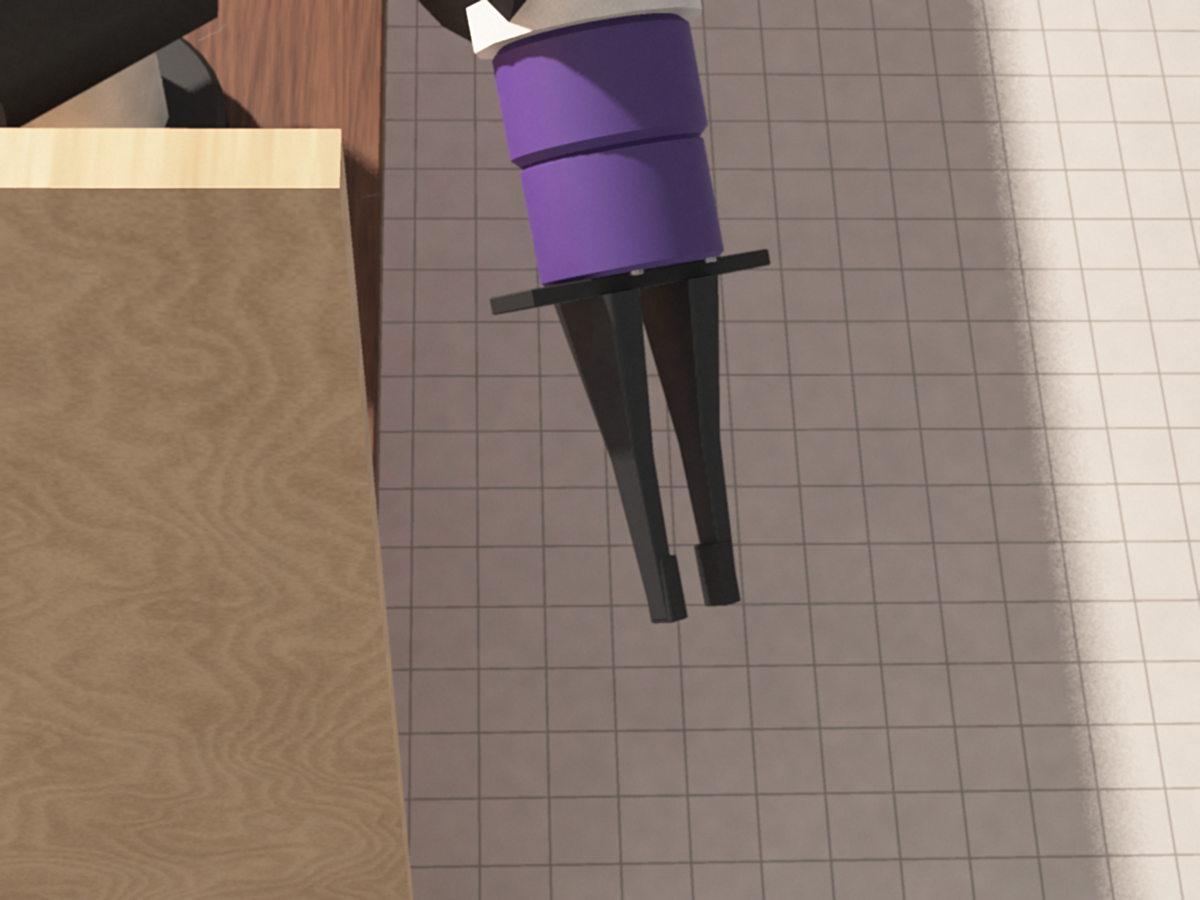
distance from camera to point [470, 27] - 74 centimetres
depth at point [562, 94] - 72 centimetres
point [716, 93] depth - 208 centimetres
